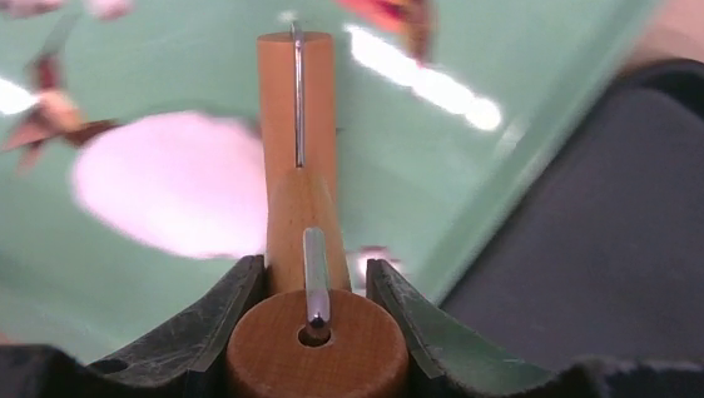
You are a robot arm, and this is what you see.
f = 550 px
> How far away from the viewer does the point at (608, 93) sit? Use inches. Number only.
10.7
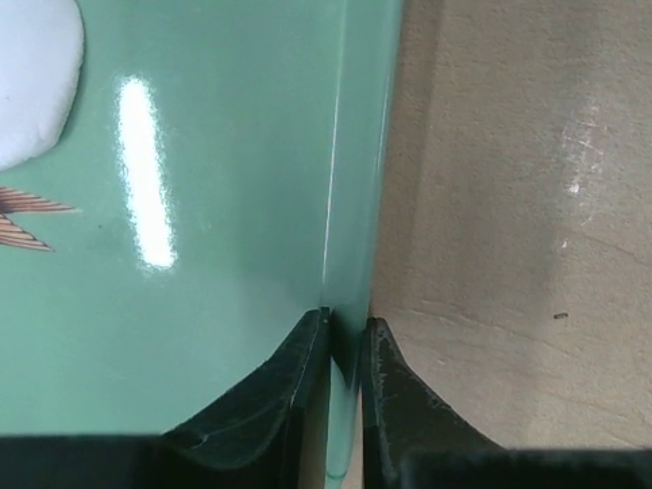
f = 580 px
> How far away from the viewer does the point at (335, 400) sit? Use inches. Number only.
6.3
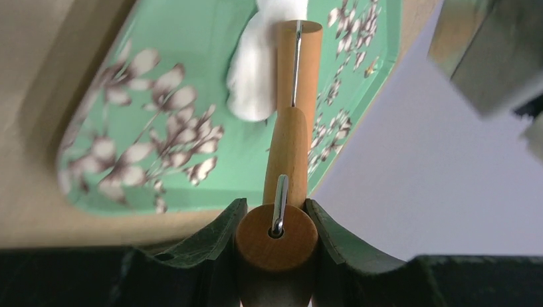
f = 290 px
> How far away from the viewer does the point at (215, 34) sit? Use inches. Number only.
6.9
